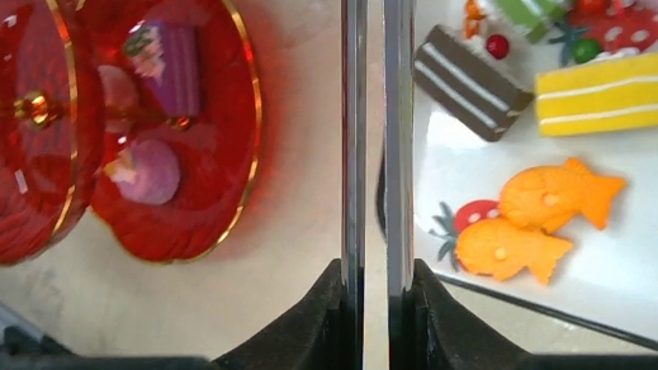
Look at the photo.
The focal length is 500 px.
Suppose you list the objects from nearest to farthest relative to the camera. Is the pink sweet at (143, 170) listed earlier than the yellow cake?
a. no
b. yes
a. no

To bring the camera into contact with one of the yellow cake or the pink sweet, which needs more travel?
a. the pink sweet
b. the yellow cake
a. the pink sweet

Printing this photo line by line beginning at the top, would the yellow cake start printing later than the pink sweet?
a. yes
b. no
b. no

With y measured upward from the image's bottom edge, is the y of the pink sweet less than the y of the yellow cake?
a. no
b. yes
b. yes

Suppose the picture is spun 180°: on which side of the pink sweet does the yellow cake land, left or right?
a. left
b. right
a. left

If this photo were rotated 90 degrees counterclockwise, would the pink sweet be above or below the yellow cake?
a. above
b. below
b. below

